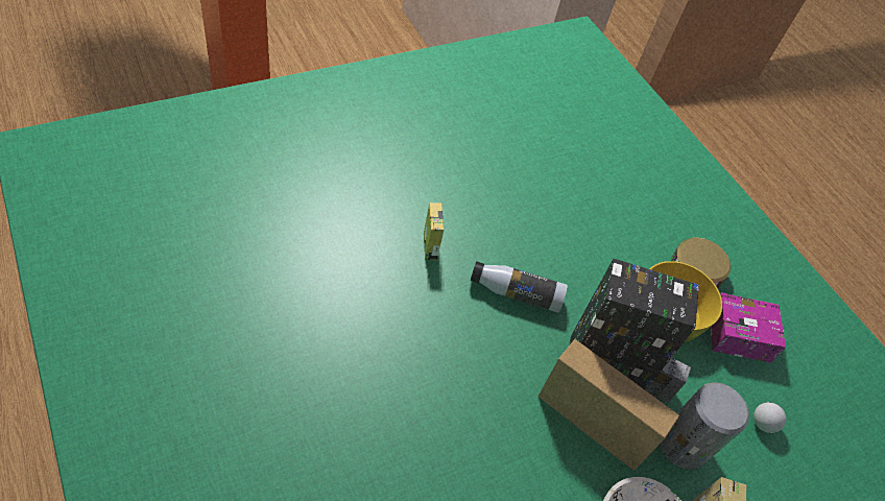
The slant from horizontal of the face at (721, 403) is 0°.
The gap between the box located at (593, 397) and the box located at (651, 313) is 1.4 centimetres.
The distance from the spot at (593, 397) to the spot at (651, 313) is 12.8 centimetres.
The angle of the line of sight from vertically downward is 38°.
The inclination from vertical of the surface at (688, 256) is 90°.
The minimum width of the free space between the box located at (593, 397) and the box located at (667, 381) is 7.0 centimetres.
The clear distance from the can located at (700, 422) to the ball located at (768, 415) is 7.5 centimetres.
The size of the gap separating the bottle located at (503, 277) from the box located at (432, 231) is 5.6 centimetres.
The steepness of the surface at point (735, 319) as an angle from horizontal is 0°.
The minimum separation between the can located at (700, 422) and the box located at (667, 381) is 2.8 centimetres.
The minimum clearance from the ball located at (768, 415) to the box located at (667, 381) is 10.7 centimetres.
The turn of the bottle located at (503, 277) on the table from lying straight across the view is 16°.
